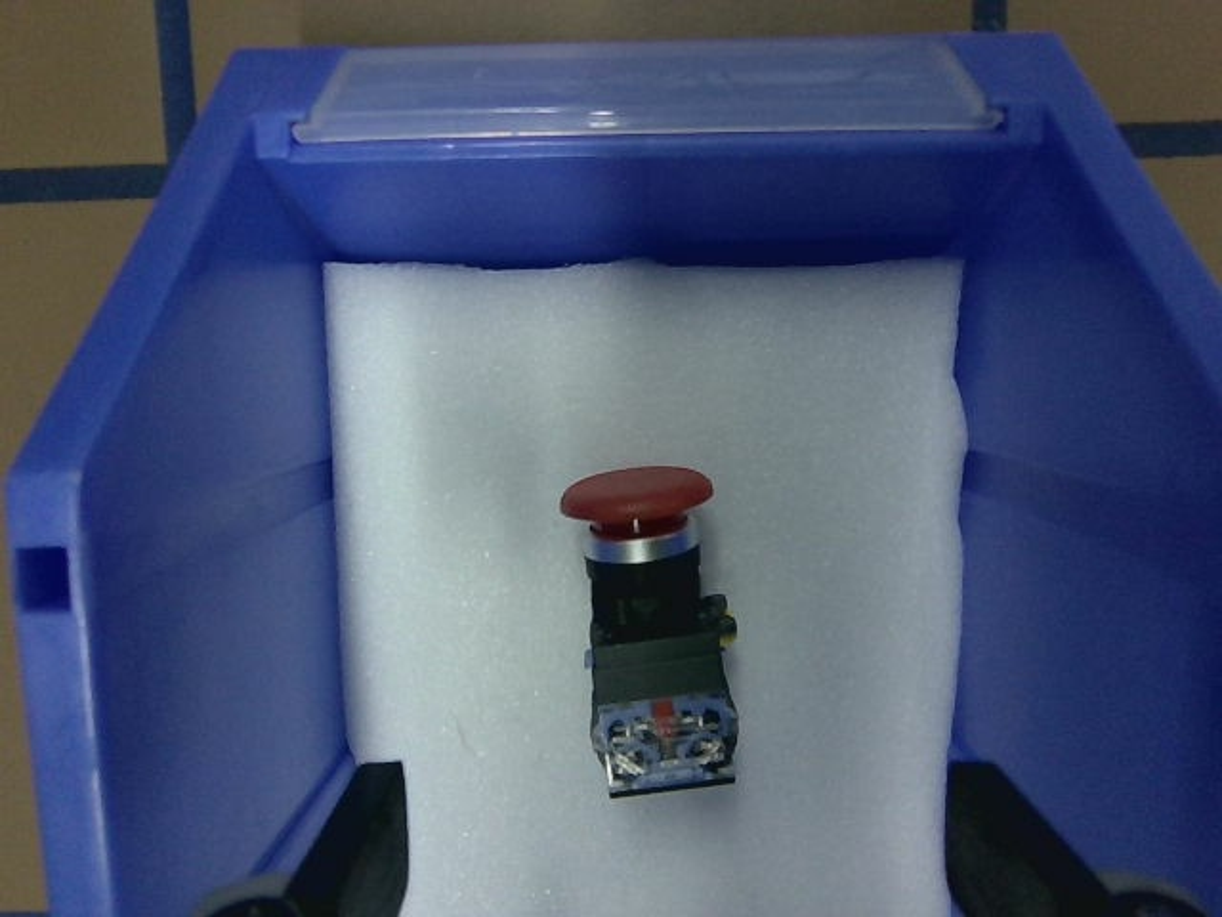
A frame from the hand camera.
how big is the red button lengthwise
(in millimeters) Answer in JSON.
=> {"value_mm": 36}
